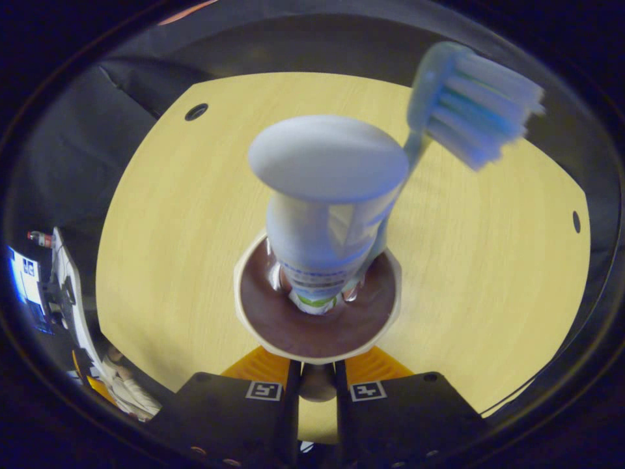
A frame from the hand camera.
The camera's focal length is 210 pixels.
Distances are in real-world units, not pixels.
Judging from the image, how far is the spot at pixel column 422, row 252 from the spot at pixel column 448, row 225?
The distance is about 0.052 m.
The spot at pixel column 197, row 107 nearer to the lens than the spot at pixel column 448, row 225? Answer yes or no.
No
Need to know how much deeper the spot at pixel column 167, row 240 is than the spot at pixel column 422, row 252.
0.036 m more distance.
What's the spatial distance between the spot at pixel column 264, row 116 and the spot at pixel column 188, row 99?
Somewhere around 0.262 m.
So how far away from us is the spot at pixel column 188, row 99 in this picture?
I'd estimate 0.318 m.
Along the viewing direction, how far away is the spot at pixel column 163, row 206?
Looks like 0.257 m.
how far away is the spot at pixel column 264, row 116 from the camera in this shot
0.269 m.
